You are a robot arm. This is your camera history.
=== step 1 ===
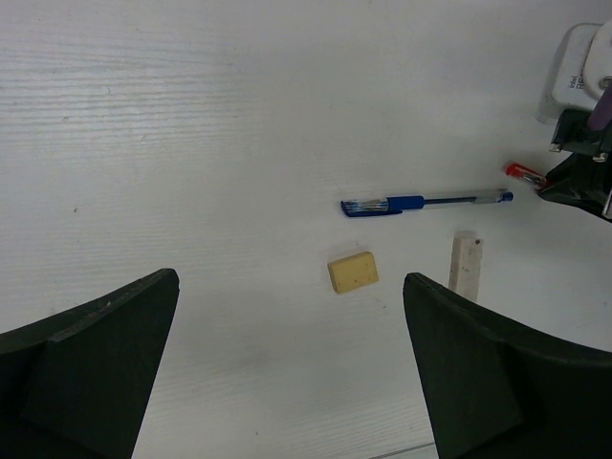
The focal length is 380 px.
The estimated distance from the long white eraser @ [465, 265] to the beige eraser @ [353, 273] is 3.7 inches.
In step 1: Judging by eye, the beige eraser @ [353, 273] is 10.4 inches from the camera.
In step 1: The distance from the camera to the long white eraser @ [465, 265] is 11.4 inches.
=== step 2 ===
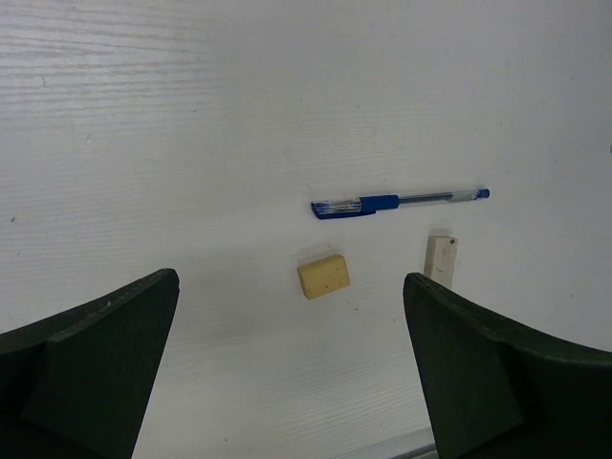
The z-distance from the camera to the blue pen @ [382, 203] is 10.4 inches.
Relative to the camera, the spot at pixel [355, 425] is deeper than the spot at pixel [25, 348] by 8.8 inches.
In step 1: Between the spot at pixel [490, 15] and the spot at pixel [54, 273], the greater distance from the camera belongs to the spot at pixel [490, 15].
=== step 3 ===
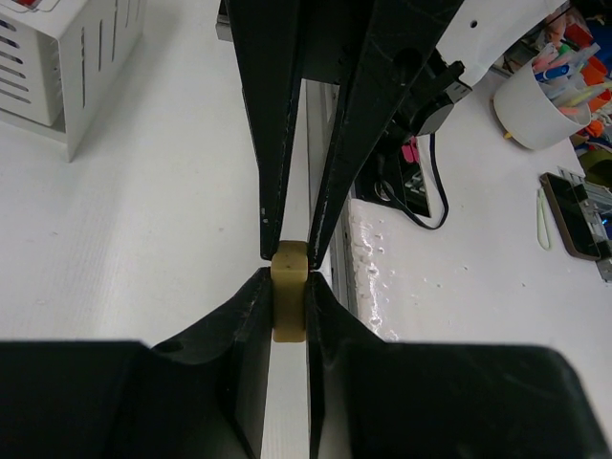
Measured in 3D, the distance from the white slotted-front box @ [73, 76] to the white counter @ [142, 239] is 5.0 inches.
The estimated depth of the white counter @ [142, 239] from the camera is 12.1 inches.
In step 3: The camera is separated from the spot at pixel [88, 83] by 11.2 inches.
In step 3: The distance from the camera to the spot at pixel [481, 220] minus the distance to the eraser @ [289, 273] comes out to 15.8 inches.
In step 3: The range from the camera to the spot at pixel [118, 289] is 11.2 inches.
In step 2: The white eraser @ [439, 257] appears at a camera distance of 11.1 inches.
